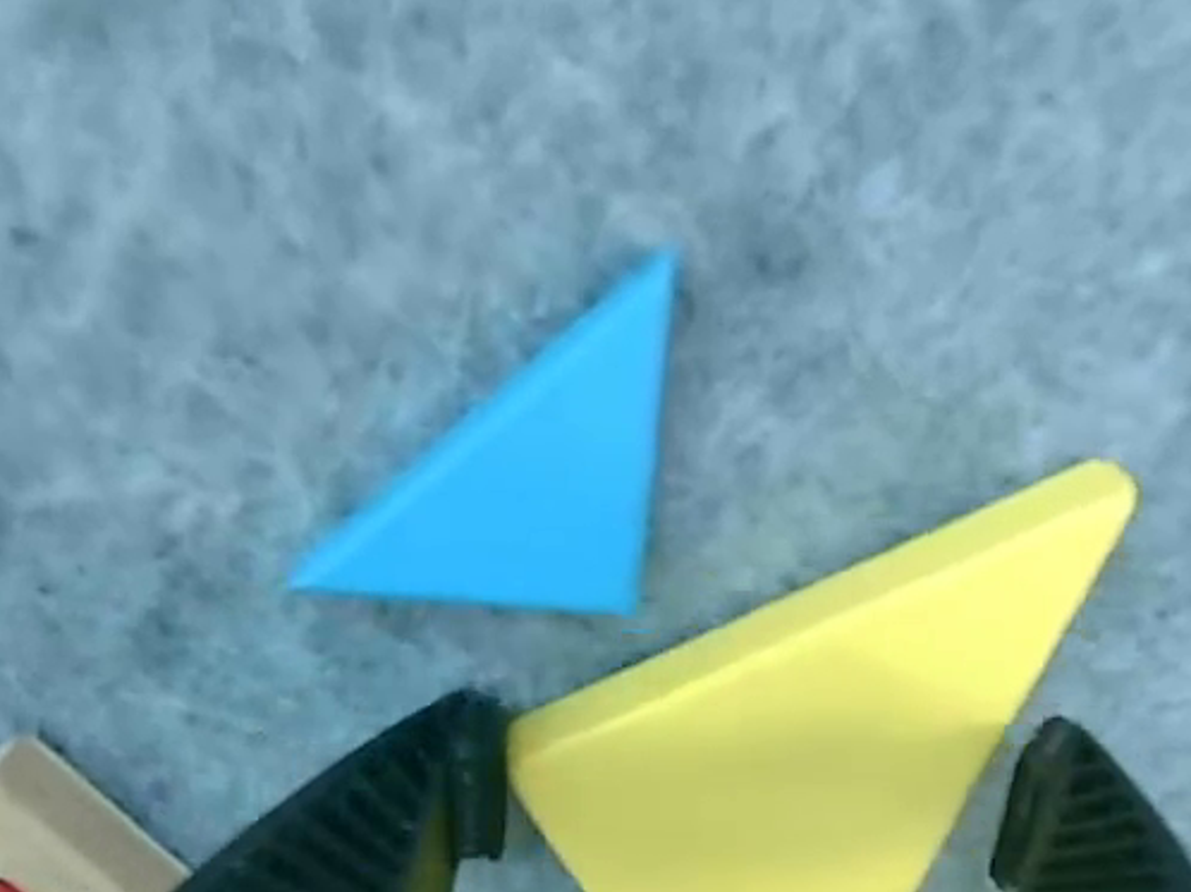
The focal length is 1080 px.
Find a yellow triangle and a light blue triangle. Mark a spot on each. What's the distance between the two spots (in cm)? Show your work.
Yellow triangle: at (833, 682), depth ≈ 10.8 cm
Light blue triangle: at (522, 479), depth ≈ 9.9 cm
Gap across the image ≈ 3.7 cm
Depth gap = 10.8 − 9.9 = 0.9 cm
Straight-line distance = √(gap across the image² + depth gap²) = √(3.7² + 0.9²) = 3.8 cm
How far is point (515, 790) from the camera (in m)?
0.114
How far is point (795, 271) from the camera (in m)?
0.100
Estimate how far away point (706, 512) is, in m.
0.110
